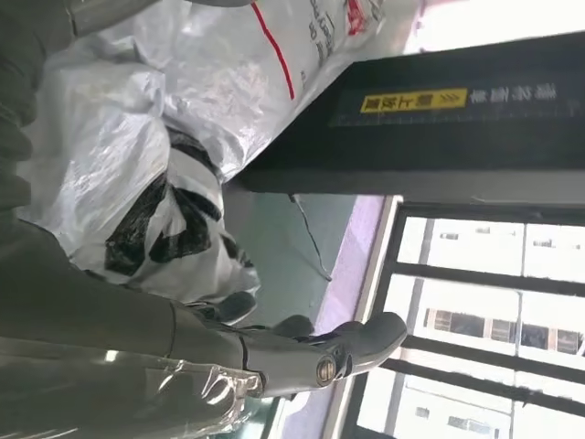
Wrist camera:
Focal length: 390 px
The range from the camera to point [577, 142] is 23.7 centimetres.
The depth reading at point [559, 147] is 24.0 centimetres.
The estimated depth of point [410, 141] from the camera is 29.1 centimetres.
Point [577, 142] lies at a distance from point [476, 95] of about 7.7 centimetres.
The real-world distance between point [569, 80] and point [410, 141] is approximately 11.0 centimetres.
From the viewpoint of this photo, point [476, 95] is 28.6 centimetres away.
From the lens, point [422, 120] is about 29.5 centimetres away.
